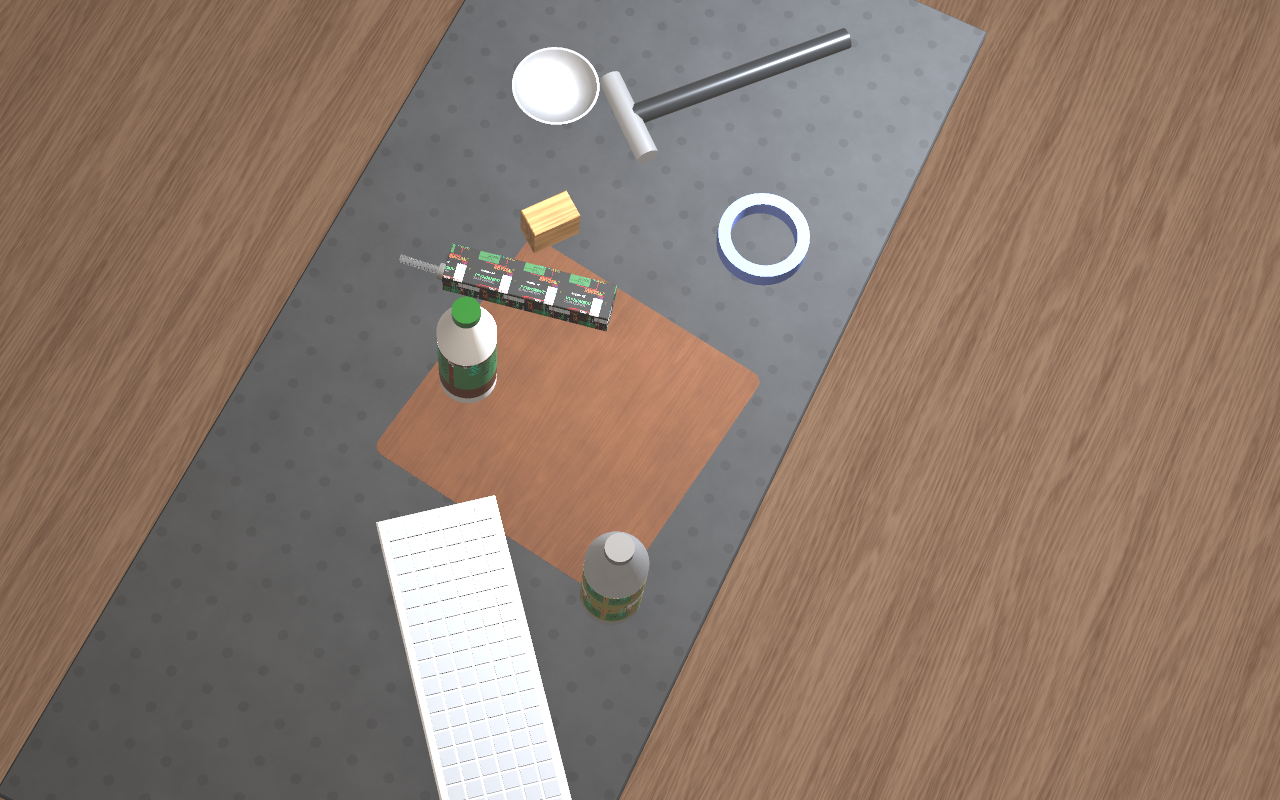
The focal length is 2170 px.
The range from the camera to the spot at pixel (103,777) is 2.21 m.
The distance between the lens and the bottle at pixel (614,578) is 2.17 m.
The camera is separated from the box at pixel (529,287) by 2.39 m.
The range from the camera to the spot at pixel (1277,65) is 3.54 m.
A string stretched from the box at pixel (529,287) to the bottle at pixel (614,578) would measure 0.39 m.
